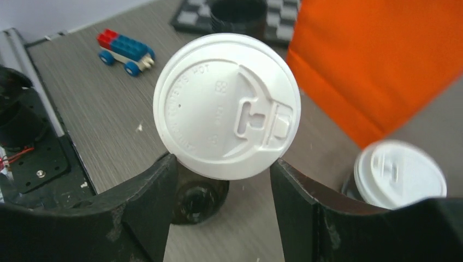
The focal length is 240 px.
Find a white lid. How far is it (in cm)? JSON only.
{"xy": [227, 100], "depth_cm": 12.5}
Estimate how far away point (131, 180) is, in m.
0.099
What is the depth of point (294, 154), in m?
0.372
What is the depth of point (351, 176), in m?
0.286
